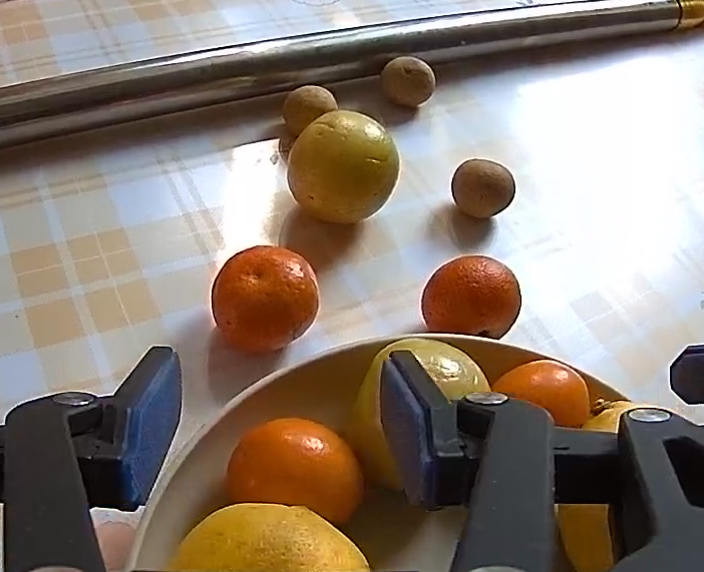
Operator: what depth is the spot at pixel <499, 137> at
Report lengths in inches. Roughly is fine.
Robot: 15 in or so.
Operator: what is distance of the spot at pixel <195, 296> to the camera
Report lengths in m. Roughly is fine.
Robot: Estimated at 0.28 m.
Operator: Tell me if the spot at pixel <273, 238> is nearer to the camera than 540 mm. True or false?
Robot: true
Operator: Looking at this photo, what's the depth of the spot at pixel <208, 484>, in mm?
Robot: Its depth is about 211 mm.
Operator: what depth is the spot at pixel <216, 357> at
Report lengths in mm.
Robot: 266 mm.
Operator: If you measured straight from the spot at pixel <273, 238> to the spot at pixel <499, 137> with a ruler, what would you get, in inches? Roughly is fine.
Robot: I get 6 in.
